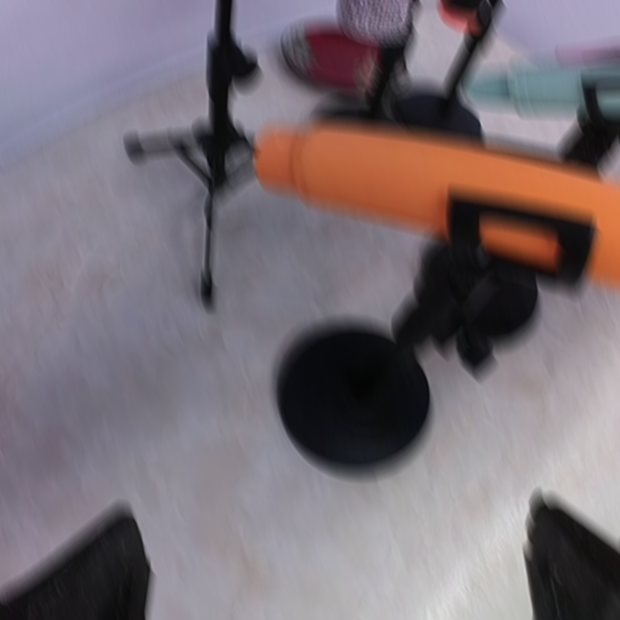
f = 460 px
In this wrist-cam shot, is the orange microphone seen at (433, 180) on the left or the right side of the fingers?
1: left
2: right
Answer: 2
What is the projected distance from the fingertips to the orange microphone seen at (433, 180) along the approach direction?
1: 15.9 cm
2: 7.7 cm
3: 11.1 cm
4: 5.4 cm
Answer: 2
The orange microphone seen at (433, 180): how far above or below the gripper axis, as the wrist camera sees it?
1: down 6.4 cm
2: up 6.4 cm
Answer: 2
